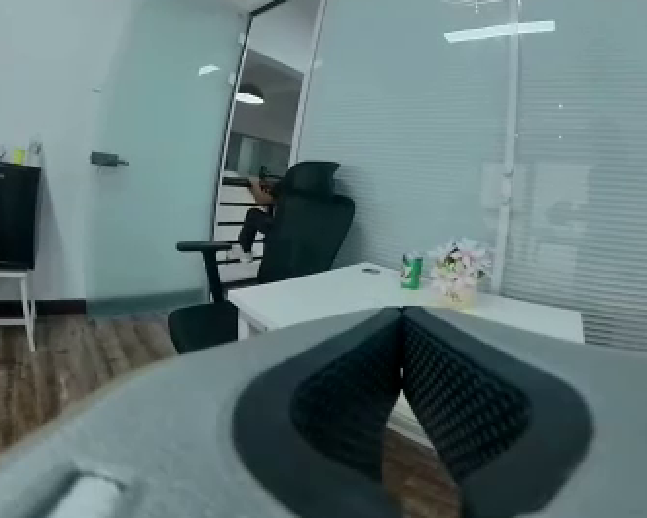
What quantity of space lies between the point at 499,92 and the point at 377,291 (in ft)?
2.746

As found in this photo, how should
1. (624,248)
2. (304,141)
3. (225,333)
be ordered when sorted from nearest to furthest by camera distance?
(624,248), (225,333), (304,141)

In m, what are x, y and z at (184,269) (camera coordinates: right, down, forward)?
(-1.062, 0.114, 2.319)

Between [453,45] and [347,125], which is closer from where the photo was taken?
[453,45]

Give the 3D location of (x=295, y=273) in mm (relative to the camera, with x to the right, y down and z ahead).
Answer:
(-124, 65, 1355)

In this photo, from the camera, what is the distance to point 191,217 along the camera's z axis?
88.43 inches

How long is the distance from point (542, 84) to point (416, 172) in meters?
0.602

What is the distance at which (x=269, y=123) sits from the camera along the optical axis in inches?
82.90

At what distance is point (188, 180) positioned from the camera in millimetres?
2140

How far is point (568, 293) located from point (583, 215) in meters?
0.268

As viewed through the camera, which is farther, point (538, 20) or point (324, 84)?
point (324, 84)

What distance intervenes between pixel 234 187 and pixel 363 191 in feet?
5.029

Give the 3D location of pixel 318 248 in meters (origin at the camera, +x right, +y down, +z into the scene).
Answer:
(-0.021, -0.044, 1.280)

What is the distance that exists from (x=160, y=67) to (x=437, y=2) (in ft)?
6.095

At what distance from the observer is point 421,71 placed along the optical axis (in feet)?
3.313

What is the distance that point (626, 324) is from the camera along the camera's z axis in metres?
0.657

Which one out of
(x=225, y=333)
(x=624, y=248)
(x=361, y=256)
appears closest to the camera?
(x=624, y=248)

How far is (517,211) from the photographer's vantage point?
33.50 inches

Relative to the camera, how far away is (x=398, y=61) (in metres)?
1.077

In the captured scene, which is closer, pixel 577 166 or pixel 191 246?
pixel 577 166

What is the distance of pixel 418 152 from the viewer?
1.089 metres

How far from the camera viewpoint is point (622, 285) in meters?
0.651

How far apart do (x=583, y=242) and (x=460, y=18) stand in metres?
1.024
